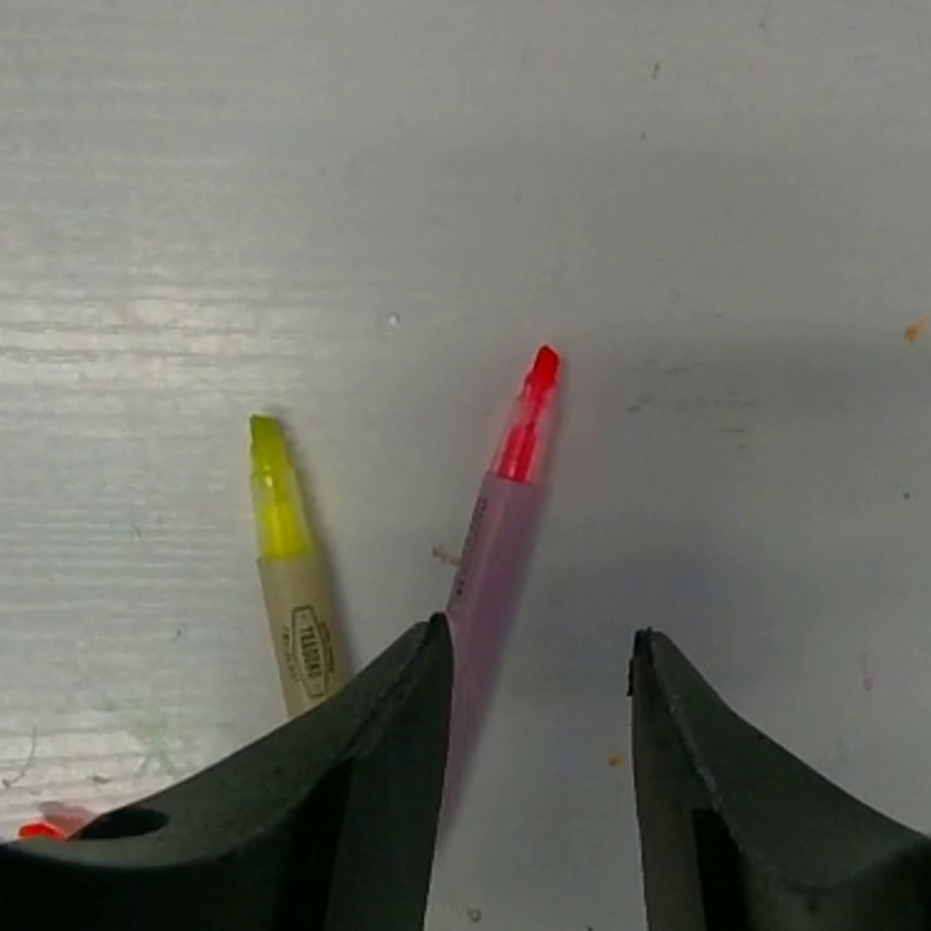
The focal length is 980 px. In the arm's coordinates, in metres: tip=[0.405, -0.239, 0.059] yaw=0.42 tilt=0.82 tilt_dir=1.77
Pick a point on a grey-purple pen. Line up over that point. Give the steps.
Grey-purple pen: at (487, 587)
Spot straight below the gripper: (499, 602)
Gap right in the picture ≈ -0.002 m
Gap up in the picture ≈ 0.002 m
Picture right, in the arm's axes = (cos(yaw), sin(yaw)) = (cos(0.42), sin(0.42)) = (0.913, 0.408)
Picture up, in the arm's axes = (-sin(yaw), cos(yaw)) = (-0.408, 0.913)
Move = gap right * picture right + gap up * picture up = -0.002 * (0.913, 0.408) + 0.002 * (-0.408, 0.913) = (-0.003, 0.001) m
Target = tip + move = (0.405, -0.239) + (-0.003, 0.001) = (0.402, -0.238) m
Distance to move = sqrt((-0.003)^2 + 0.001^2) = 0.003 m
Lined up to begin with (within 0.02 m)? 0.003 < 0.02, so yes
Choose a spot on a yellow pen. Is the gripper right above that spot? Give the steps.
Yellow pen: at (293, 565)
Spot straight below the gripper: (499, 602)
Gap right in the picture ≈ -0.039 m
Gap up in the picture ≈ 0.008 m
Picture right, in the arm's axes = (cos(yaw), sin(yaw)) = (cos(0.42), sin(0.42)) = (0.913, 0.408)
Picture up, in the arm's axes = (-sin(yaw), cos(yaw)) = (-0.408, 0.913)
Move = gap right * picture right + gap up * picture up = -0.039 * (0.913, 0.408) + 0.008 * (-0.408, 0.913) = (-0.039, -0.009) m
Target = tip + move = (0.405, -0.239) + (-0.039, -0.009) = (0.366, -0.248) m
Distance to move = sqrt((-0.039)^2 + (-0.009)^2) = 0.040 m
Lined up (within 0.02 m)? 0.040 >= 0.02, so no
